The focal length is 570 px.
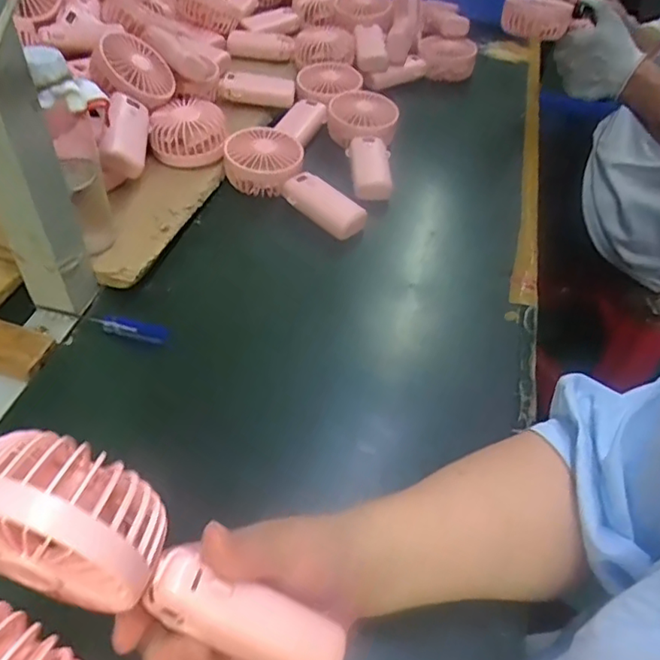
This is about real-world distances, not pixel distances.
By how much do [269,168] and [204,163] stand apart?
0.236ft

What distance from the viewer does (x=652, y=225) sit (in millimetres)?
856

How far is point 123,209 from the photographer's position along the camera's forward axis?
577mm

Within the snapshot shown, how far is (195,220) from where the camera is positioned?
611 millimetres

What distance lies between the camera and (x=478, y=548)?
0.326 m

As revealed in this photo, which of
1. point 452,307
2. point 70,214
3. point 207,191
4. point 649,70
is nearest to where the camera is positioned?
point 70,214

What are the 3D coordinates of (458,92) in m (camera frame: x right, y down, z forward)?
(0.192, -0.356, 0.861)

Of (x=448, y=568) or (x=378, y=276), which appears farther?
(x=378, y=276)

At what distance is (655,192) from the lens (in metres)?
0.855

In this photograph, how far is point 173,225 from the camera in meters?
0.568

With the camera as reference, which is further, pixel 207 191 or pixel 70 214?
pixel 207 191

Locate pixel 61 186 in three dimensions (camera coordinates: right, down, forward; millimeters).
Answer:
(-204, -109, 436)

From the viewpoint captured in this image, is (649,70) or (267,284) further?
(649,70)

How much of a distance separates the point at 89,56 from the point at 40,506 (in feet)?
1.875

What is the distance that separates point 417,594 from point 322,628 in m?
0.081

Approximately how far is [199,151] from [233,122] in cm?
14.0

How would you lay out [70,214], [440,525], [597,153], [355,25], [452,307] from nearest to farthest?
1. [440,525]
2. [70,214]
3. [452,307]
4. [355,25]
5. [597,153]

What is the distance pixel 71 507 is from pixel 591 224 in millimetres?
890

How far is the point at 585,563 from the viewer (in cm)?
33.7

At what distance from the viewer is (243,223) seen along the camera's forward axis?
0.599 metres

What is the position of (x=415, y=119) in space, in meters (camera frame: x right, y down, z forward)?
(0.138, -0.342, 0.932)

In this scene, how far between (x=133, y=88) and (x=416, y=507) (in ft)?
1.704

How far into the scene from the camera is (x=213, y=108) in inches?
25.33
